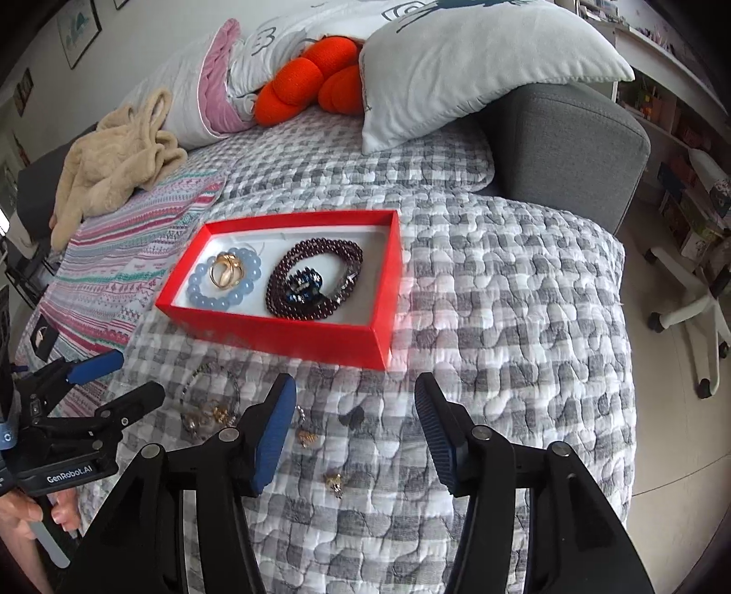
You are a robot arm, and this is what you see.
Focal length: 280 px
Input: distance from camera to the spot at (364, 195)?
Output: 11.9 in
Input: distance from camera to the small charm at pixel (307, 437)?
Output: 6.5 in
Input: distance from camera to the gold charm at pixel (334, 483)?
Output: 5.7 in
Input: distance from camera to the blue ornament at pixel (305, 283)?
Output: 6.6 in
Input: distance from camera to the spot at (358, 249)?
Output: 7.6 in
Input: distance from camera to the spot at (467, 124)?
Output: 15.9 in
